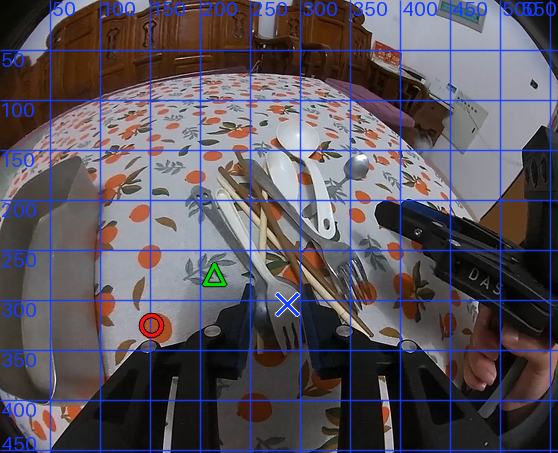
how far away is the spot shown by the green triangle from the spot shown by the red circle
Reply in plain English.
The Euclidean distance from the spot shown by the red circle to the spot shown by the green triangle measures 2.4 inches.
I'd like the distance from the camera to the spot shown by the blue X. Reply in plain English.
The image puts the spot shown by the blue X at a depth of 4.8 inches.
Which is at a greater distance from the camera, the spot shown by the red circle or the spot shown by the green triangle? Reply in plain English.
Comparing the spot shown by the red circle with the spot shown by the green triangle, the object at greater depth is the spot shown by the green triangle.
